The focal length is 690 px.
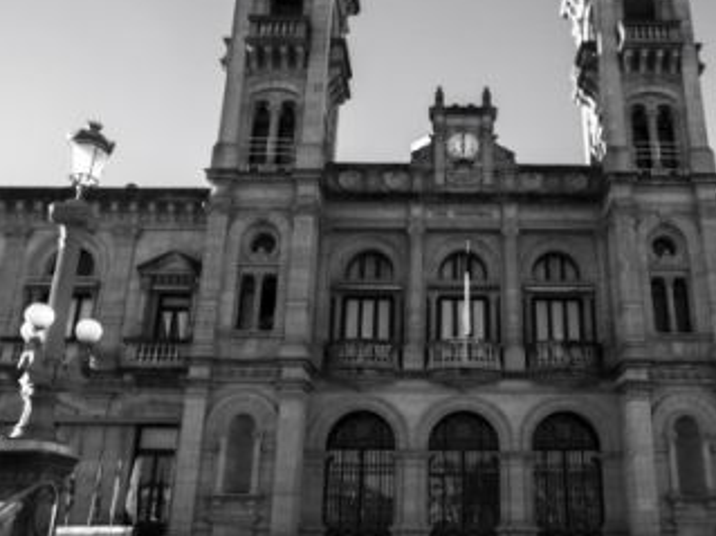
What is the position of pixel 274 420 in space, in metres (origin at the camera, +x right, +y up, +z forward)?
(-2.42, -4.70, 21.62)

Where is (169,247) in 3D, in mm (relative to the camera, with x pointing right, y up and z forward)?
(-6623, 674, 26514)

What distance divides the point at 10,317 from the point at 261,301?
364 inches

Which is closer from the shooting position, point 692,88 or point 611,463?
point 611,463

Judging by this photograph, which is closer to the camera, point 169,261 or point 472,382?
point 472,382

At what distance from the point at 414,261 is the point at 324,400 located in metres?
5.53

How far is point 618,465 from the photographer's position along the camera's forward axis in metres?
20.3

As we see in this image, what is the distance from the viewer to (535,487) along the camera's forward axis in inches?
811

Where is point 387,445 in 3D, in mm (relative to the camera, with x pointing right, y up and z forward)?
(1005, -5654, 21892)

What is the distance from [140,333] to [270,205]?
6361mm

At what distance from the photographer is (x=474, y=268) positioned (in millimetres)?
23869

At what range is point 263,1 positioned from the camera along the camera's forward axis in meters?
28.4

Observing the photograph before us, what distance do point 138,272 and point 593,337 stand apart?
1615 cm

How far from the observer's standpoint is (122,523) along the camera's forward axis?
2245 cm

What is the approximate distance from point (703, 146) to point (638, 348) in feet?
26.5

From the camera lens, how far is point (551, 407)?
69.9 ft

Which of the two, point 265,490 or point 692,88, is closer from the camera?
point 265,490

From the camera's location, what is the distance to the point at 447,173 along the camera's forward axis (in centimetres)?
2485

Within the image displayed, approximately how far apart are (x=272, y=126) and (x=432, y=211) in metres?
6.67

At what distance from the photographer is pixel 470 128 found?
25309mm

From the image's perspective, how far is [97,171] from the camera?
12435 mm
